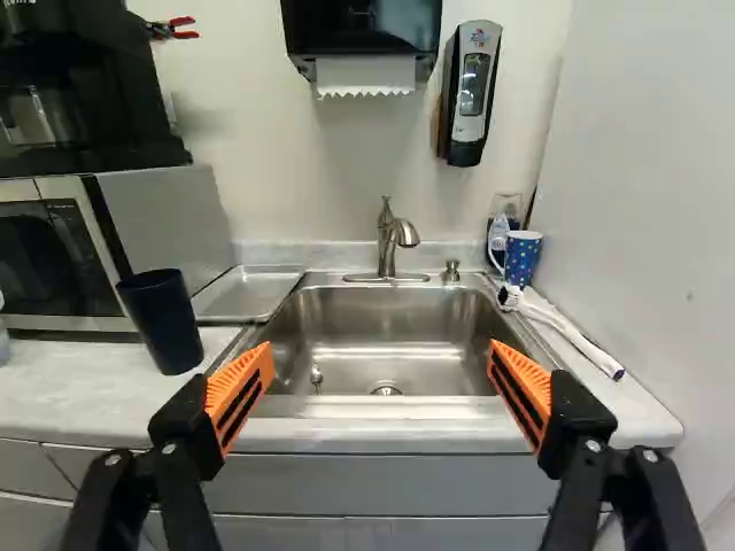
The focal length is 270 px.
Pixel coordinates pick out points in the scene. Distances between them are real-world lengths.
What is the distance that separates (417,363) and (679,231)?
0.596m

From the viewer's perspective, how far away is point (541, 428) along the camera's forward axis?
0.122 metres

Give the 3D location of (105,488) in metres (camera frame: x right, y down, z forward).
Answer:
(-0.093, 0.068, 0.090)

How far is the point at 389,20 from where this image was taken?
490 mm

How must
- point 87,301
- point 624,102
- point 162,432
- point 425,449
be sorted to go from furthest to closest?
point 87,301
point 624,102
point 425,449
point 162,432

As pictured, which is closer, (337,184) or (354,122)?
(354,122)

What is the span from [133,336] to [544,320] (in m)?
0.874

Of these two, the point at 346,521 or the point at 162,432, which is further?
the point at 346,521

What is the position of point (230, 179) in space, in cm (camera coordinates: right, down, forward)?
(-44.6, -32.6, 82.1)

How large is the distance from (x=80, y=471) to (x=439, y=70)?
109.6 centimetres

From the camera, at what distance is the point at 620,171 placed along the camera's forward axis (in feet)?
1.573

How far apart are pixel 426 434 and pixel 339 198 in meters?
0.691

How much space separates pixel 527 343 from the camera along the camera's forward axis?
535 millimetres

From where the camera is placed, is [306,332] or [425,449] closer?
[425,449]

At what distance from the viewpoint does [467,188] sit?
0.821 metres

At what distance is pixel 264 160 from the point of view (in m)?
0.797

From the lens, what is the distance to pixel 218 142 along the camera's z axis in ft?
2.556

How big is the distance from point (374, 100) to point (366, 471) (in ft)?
2.742

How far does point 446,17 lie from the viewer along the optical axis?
0.643m

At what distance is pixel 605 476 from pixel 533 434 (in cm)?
3.5

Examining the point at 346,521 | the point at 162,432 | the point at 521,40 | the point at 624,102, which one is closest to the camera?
the point at 162,432

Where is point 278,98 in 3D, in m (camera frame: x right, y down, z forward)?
(-0.269, -0.511, 0.731)

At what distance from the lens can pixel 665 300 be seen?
394 millimetres
